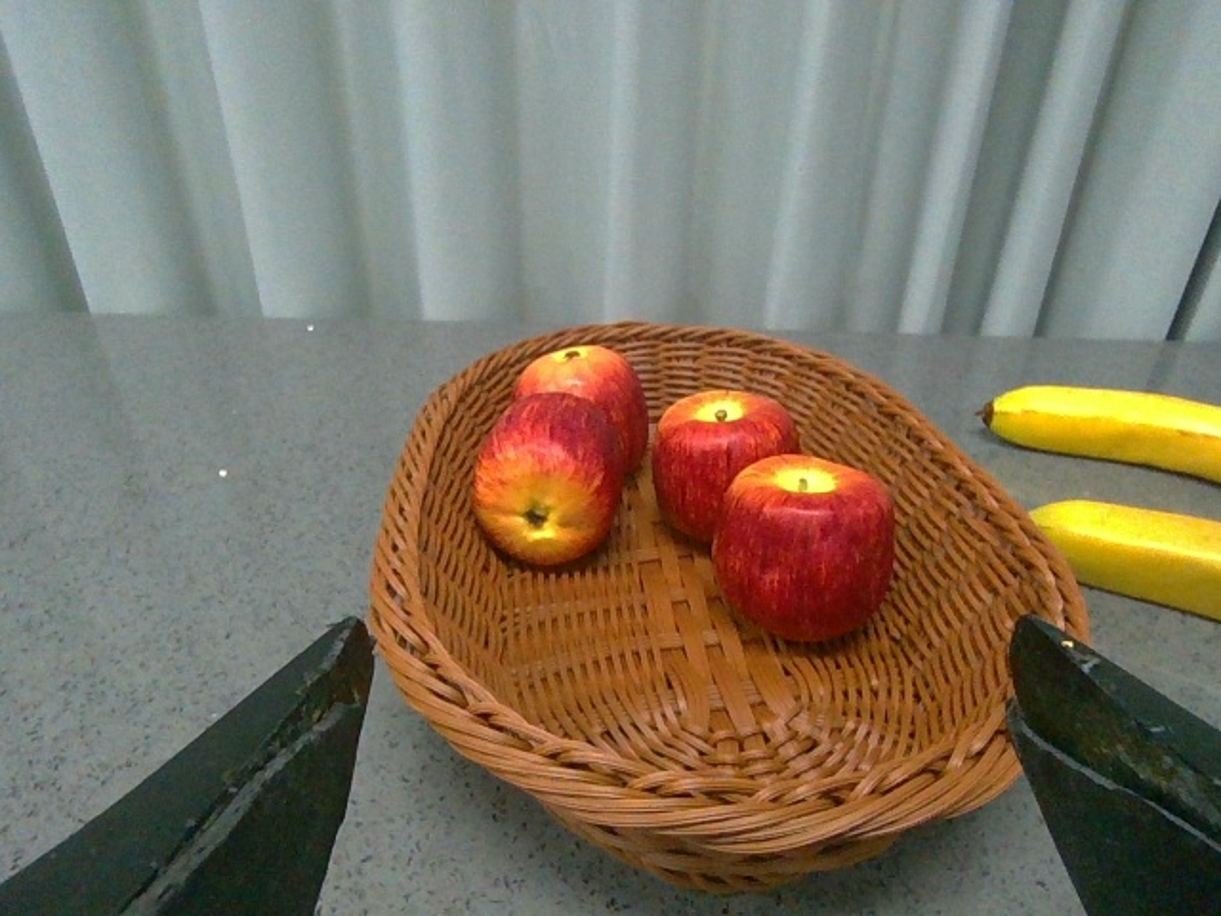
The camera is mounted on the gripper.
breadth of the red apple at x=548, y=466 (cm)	6.1
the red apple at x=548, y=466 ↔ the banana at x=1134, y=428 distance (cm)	36.7
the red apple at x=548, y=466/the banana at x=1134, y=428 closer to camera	red apple
